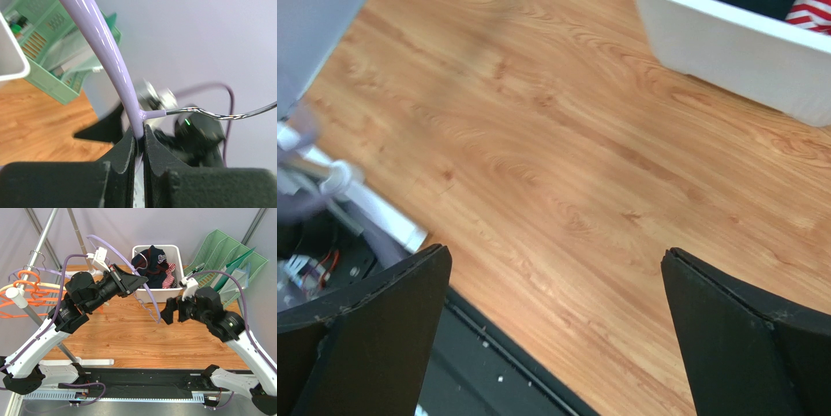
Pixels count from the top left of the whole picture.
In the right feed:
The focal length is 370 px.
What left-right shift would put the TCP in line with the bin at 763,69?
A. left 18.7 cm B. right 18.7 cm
B
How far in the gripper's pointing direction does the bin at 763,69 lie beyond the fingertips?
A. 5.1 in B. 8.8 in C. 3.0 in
B
